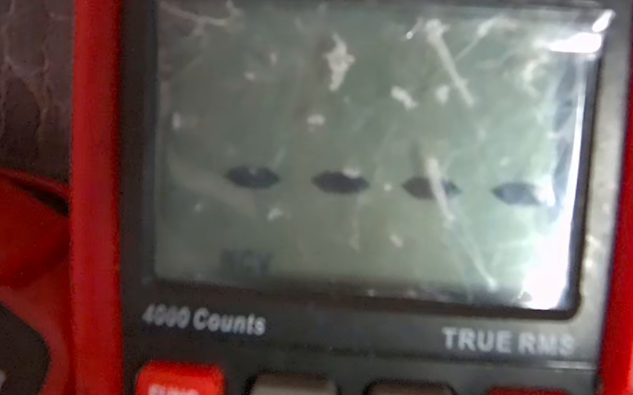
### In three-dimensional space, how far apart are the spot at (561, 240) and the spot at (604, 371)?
1.7 centimeters

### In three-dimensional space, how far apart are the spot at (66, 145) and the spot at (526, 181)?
10.4 centimeters

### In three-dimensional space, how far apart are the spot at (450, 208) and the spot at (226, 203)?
2.9 centimeters

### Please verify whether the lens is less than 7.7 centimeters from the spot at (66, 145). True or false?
False

